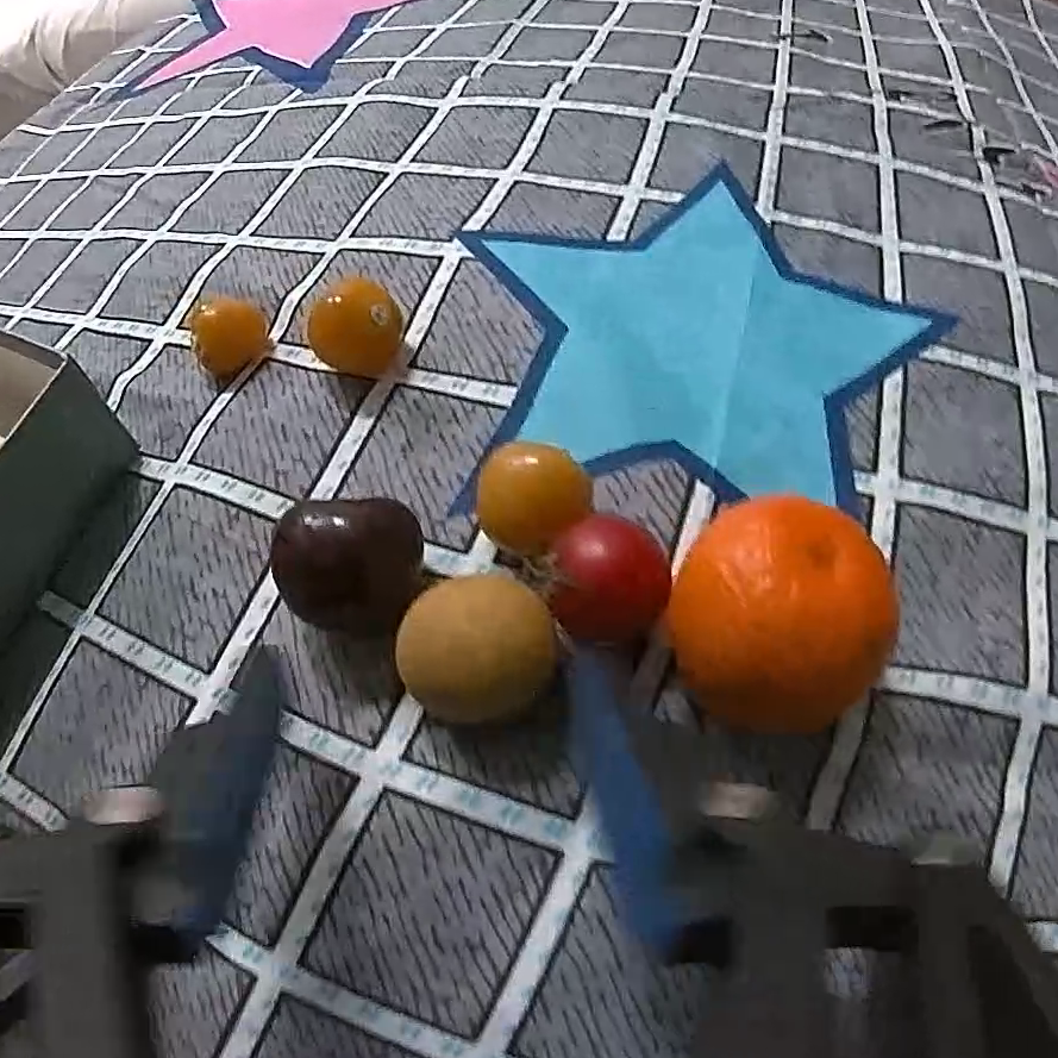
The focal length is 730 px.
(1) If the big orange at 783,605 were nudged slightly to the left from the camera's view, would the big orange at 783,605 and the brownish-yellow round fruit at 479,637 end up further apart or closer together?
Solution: closer together
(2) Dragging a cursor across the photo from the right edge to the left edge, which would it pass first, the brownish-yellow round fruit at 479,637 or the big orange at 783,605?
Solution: the big orange
